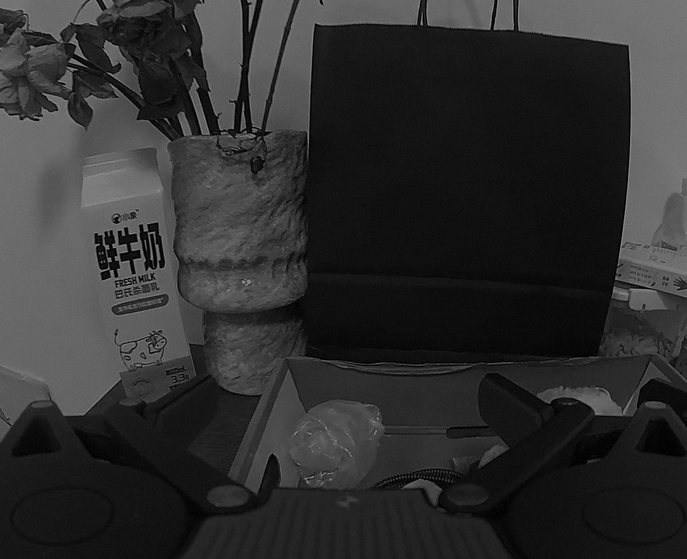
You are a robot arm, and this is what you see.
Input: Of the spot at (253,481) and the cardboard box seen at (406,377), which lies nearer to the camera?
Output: The spot at (253,481)
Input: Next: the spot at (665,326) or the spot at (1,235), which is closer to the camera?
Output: The spot at (665,326)
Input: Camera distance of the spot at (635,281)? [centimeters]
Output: Roughly 29.1 cm
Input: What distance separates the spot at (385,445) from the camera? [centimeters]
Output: Roughly 30.9 cm
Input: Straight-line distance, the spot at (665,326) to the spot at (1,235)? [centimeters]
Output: Roughly 94.1 cm
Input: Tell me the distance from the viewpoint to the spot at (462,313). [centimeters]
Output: Roughly 31.6 cm
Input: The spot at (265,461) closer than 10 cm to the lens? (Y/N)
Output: N
